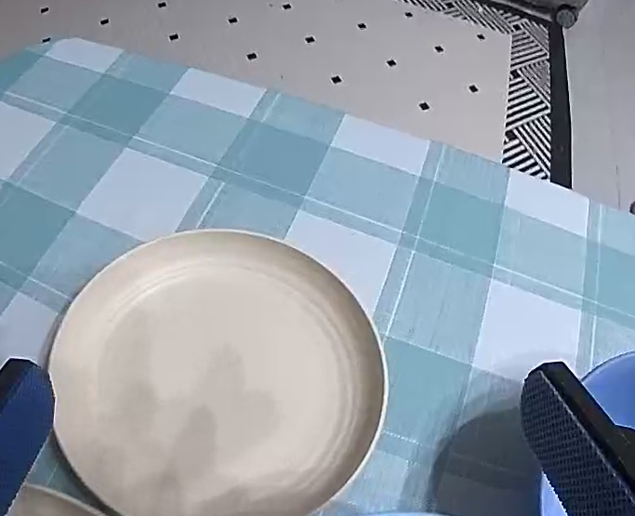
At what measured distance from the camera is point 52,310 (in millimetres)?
390

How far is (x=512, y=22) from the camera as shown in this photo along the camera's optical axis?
5.252 feet

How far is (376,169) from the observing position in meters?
0.50

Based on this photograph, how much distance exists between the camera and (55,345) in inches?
13.80

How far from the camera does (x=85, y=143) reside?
0.48 metres

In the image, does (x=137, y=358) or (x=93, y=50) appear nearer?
(x=137, y=358)

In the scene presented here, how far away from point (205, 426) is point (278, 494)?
0.07 meters

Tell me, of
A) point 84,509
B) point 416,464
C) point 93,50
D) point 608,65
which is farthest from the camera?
point 608,65

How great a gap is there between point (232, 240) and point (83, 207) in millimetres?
138

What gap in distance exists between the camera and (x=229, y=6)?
4.896 ft

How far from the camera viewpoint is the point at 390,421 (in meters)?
0.38

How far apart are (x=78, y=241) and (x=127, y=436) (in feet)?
0.54

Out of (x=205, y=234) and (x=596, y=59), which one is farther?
(x=596, y=59)

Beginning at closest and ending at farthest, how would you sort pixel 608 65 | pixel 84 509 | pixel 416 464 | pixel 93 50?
pixel 84 509 < pixel 416 464 < pixel 93 50 < pixel 608 65

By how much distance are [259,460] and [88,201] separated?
0.829 ft

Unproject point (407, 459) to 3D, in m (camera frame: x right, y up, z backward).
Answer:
(0.061, -0.135, -0.361)

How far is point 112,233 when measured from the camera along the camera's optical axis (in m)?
0.43

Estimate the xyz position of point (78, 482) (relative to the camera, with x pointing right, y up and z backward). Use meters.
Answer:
(-0.151, -0.148, -0.325)

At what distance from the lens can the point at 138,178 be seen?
46.5 cm

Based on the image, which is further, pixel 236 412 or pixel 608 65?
pixel 608 65

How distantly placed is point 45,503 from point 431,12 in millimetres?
1630

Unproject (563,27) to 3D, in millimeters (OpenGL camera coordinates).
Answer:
(811, 728, -1617)

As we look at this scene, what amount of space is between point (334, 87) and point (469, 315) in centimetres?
102.6
